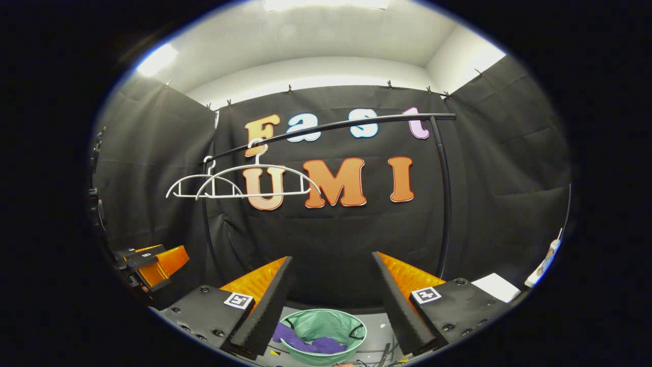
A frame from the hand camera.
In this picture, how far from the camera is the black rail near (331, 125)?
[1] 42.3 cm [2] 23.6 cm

1

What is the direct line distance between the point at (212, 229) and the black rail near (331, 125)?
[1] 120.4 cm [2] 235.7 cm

1

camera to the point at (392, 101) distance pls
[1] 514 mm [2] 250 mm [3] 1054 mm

3

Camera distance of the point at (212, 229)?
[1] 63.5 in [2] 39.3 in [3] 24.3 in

2

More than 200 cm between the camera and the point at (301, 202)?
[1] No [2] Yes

1

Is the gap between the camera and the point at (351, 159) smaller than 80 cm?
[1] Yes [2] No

2

